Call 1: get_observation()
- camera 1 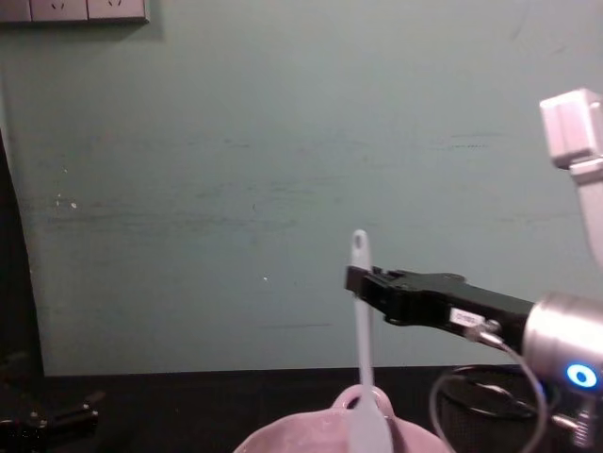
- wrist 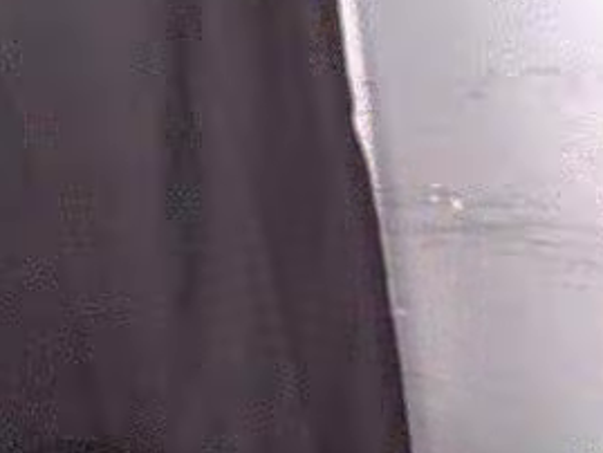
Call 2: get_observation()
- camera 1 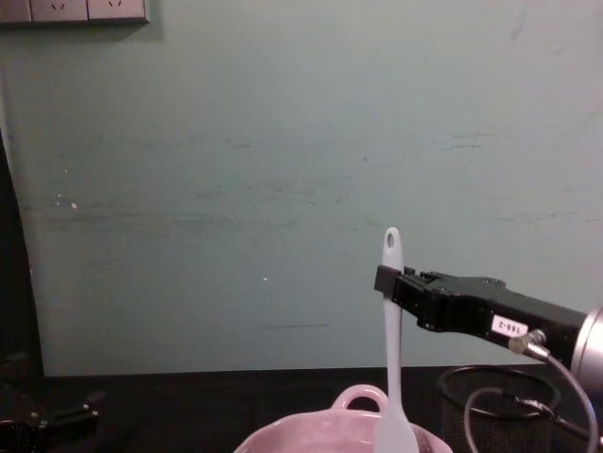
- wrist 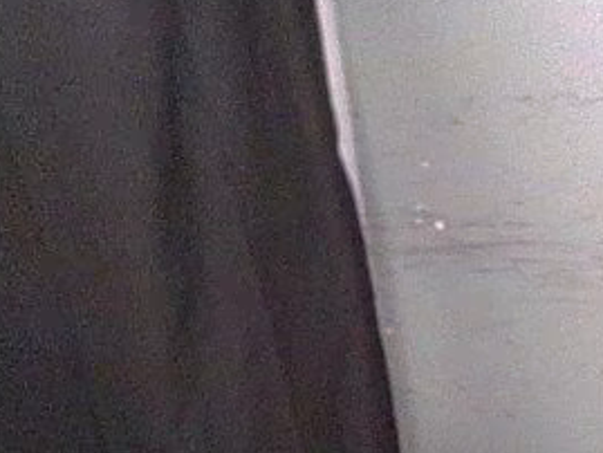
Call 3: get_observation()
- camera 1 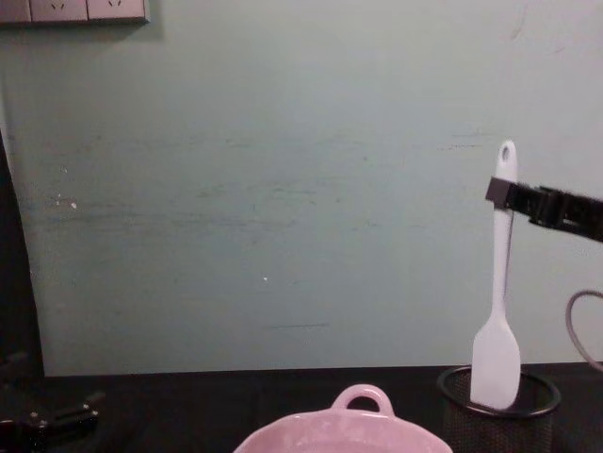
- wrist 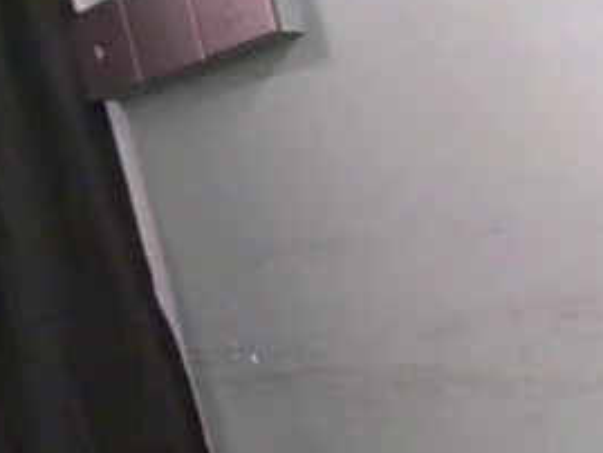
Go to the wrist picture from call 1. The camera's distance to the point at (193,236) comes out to 873 mm.
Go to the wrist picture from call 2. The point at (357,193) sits 931 mm from the camera.
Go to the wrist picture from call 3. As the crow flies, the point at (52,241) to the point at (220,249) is 175 mm.
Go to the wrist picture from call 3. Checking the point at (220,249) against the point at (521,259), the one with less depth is the point at (521,259).
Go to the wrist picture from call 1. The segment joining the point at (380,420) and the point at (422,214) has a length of 216 mm.
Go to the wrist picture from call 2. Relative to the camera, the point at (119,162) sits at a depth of 873 mm.
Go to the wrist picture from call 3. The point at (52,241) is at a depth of 934 mm.
